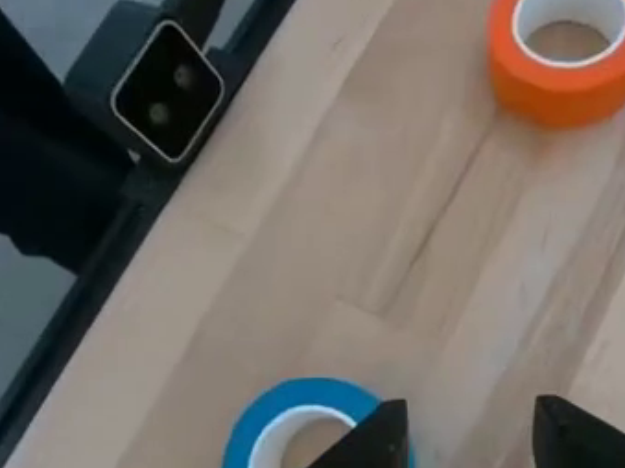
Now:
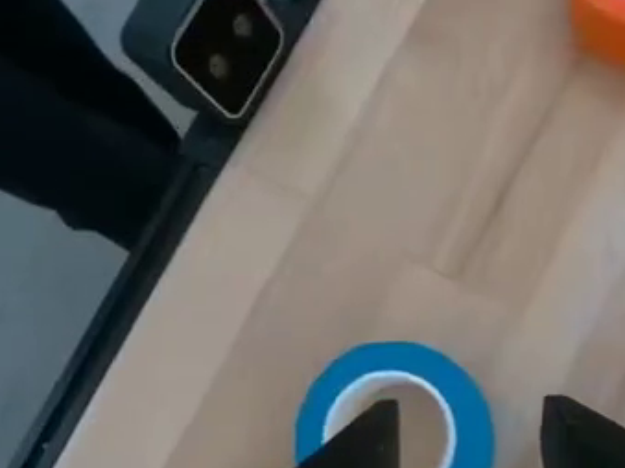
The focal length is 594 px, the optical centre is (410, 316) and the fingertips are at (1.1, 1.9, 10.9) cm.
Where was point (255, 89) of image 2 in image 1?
[195, 135]
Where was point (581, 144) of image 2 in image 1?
[498, 194]
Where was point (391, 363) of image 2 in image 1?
[316, 399]
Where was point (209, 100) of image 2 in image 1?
[149, 145]
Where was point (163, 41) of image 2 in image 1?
[104, 90]
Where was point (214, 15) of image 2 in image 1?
[155, 66]
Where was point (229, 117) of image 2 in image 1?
[169, 161]
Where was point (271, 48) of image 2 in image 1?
[212, 97]
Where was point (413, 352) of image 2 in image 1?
[337, 389]
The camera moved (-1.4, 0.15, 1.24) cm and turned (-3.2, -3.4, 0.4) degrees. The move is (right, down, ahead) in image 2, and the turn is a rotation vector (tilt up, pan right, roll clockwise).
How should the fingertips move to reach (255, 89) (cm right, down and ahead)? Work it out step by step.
In image 1: (195, 135)
Lens distortion: small
With the camera's turn undone = (195, 135) rotated by (3.2, 3.4, -0.4) degrees = (229, 103)
Disparity in x = 229 - 255 = -26 px
Pixels from centre = 229 - 410 = -181 px
Depth = (focal length · move right - pixels from centre · move ahead) / disparity = (594 · (-1.4) - (-181) · 1.24) / (-26) = (-831.6 - (-224.44)) / (-26) = -607.16 / (-26) = 23.4 cm
Right of the camera = (x - centre x) · depth / focal length = (255 - 410) · 23.4 / 594 = -6.1 cm
Down from the camera = (y - centre y) · depth / focal length = (89 - 316) · 23.4 / 594 = -8.9 cm
Offset = (right, down, depth) - fingertips = (-6.1, -8.9, 23.4) - (1.1, 1.9, 10.9) = (-7.2, -10.8, 12.5) cm
Would the fingertips close on that exact spot? no
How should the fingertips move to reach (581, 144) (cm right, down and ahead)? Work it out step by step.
In image 1: (498, 194)
Lens distortion: small
With the camera's turn undone = (498, 194) rotated by (3.2, 3.4, -0.4) degrees = (535, 157)
Disparity in x = 535 - 581 = -46 px
Pixels from centre = 535 - 410 = 125 px
Depth = (focal length · move right - pixels from centre · move ahead) / disparity = (594 · (-1.4) - 125 · 1.24) / (-46) = (-831.6 - 155) / (-46) = -986.6 / (-46) = 21.4 cm
Right of the camera = (x - centre x) · depth / focal length = (581 - 410) · 21.4 / 594 = 6.2 cm
Down from the camera = (y - centre y) · depth / focal length = (144 - 316) · 21.4 / 594 = -6.2 cm
Offset = (right, down, depth) - fingertips = (6.2, -6.2, 21.4) - (1.1, 1.9, 10.9) = (5.1, -8.1, 10.5) cm
Would the fingertips close on that exact spot? no
